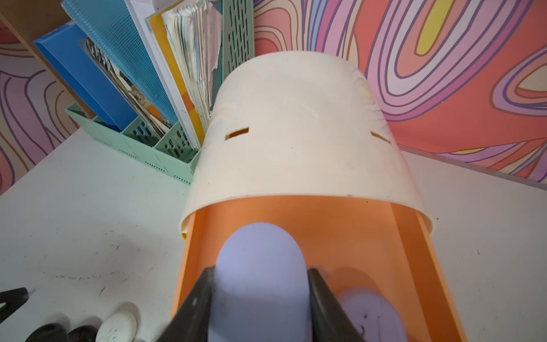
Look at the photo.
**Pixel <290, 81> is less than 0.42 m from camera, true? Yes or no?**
Yes

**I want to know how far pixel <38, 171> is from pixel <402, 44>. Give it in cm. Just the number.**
79.3

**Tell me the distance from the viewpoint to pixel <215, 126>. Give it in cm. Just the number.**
18.2

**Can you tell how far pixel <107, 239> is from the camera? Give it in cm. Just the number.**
35.1

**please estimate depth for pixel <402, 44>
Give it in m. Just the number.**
0.352

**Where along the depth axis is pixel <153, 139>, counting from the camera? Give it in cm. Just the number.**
43.8

